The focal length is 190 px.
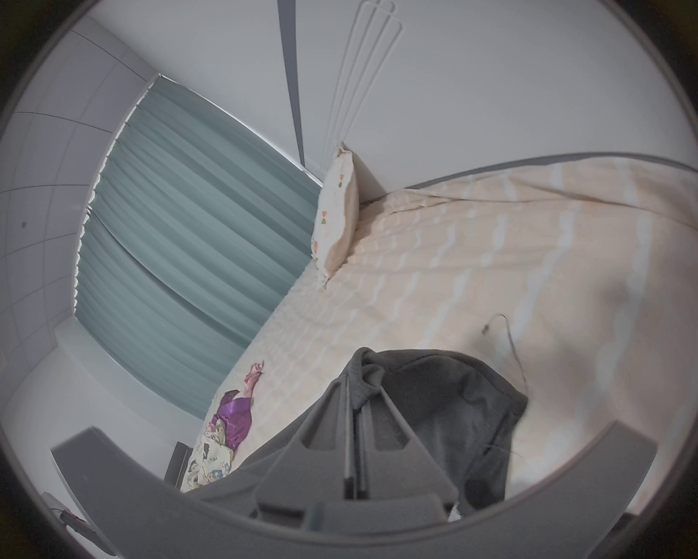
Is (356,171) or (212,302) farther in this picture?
(212,302)

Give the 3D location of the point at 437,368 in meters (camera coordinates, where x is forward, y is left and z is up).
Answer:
(0.107, -0.058, -0.057)

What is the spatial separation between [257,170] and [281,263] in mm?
800

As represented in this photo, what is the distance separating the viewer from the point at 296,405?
0.974 feet

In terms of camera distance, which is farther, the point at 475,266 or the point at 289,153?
the point at 289,153

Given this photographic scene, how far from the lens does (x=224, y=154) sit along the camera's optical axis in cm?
117.4

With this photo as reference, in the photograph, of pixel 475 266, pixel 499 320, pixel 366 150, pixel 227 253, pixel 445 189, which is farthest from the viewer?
pixel 227 253

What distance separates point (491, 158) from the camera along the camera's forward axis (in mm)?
201

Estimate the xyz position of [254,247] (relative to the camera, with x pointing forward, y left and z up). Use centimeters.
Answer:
(145.1, 77.9, 26.6)

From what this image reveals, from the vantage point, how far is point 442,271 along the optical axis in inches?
8.85

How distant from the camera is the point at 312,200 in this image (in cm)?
148.1

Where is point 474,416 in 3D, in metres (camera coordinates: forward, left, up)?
(0.094, -0.086, -0.092)

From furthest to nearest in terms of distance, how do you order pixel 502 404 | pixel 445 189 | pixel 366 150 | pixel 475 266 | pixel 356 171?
pixel 356 171 > pixel 366 150 > pixel 445 189 > pixel 475 266 > pixel 502 404

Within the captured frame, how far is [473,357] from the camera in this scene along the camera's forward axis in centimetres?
12.2

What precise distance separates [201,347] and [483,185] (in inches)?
89.11

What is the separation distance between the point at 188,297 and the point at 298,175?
58.02 inches

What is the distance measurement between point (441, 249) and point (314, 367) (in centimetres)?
30.0

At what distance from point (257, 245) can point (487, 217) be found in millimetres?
1572

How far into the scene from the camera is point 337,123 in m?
0.404

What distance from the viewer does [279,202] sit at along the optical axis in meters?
1.413

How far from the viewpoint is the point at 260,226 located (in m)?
1.423

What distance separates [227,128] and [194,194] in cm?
61.2

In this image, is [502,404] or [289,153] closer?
[502,404]
